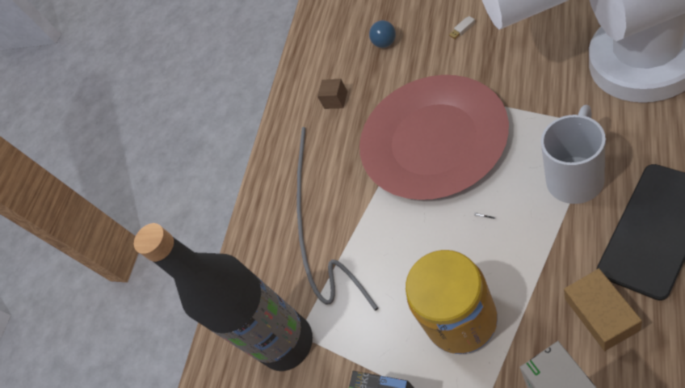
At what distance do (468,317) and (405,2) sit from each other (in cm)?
60.2

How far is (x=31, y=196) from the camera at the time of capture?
68.55 inches

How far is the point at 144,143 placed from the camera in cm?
243.0

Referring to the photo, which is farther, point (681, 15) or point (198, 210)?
point (198, 210)

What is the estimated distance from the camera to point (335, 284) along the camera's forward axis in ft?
2.658

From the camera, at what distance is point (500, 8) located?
27.26 inches

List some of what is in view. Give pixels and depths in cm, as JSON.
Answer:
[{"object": "jar", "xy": [451, 301], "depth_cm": 62.7}]

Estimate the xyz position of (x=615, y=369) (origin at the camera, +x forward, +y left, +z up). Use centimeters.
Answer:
(64.9, -28.6, -18.3)

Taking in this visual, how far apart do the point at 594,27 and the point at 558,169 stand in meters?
0.296

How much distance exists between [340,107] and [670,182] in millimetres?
469

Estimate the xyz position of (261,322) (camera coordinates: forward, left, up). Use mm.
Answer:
(668, 88, -139)

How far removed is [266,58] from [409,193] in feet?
5.728

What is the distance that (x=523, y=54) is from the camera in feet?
2.944

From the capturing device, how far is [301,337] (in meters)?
0.751

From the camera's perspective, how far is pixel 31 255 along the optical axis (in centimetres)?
232.4

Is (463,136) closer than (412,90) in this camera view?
Yes

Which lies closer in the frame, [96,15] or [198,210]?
[198,210]

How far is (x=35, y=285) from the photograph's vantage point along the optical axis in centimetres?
223.8
